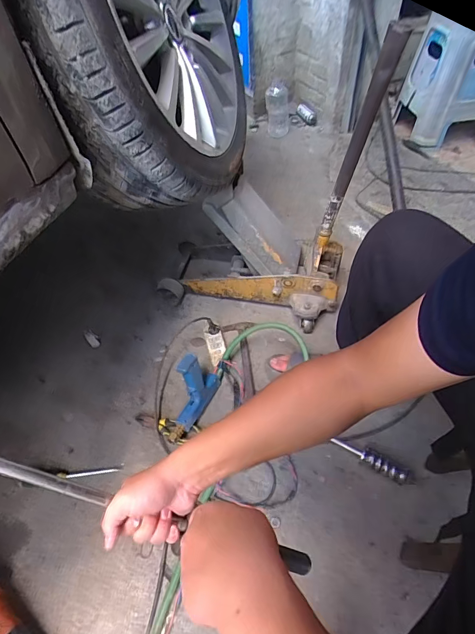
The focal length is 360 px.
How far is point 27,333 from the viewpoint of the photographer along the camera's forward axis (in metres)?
1.133

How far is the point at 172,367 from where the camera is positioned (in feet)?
3.563

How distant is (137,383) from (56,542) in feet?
1.371

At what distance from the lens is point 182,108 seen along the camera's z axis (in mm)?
741

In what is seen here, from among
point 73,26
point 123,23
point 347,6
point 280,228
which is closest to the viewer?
point 73,26

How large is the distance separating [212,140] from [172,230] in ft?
2.048

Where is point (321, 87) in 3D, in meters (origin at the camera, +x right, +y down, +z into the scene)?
(0.445, -1.210, 1.907)

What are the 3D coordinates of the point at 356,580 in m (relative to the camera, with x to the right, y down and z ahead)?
(0.244, 0.540, 0.741)

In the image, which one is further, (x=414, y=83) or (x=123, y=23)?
(x=414, y=83)

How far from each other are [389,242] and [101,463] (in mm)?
844

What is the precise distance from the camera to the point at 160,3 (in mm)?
710

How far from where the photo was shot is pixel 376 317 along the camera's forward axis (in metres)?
0.682

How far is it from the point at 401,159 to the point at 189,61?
1.112m

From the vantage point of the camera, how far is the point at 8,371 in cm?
104.9

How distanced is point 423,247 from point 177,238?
3.279 ft

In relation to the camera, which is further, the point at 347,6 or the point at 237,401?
the point at 347,6

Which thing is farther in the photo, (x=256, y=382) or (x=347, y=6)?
(x=347, y=6)

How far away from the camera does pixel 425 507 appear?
31.70 inches

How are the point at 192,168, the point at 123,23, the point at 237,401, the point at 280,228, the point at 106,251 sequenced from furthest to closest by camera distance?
the point at 106,251, the point at 280,228, the point at 237,401, the point at 192,168, the point at 123,23

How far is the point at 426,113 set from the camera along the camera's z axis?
1603 mm

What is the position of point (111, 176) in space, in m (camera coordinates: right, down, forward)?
(-0.225, -0.251, 0.646)

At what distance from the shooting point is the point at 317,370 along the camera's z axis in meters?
0.446

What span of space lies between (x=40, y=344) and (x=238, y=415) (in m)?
0.927
